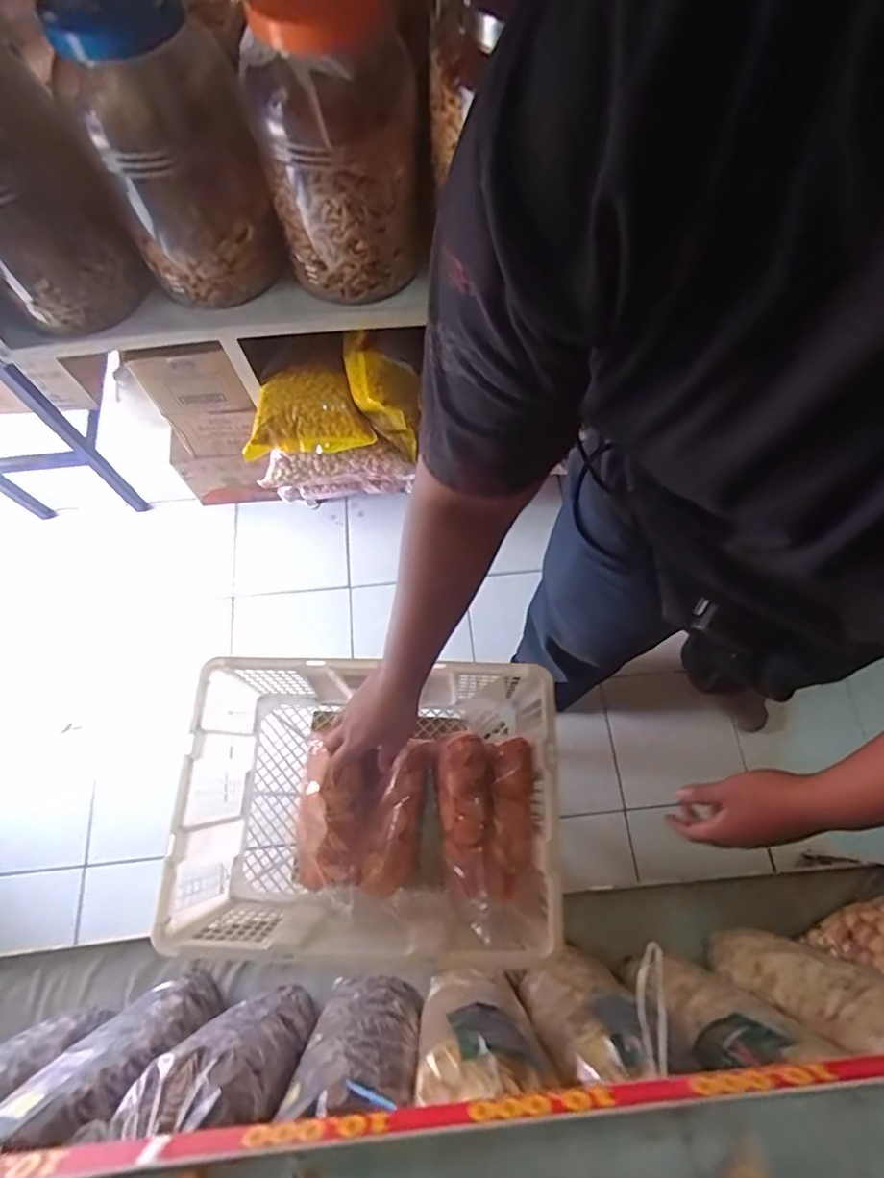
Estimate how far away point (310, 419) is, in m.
1.028
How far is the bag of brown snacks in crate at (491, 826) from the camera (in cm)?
75.0
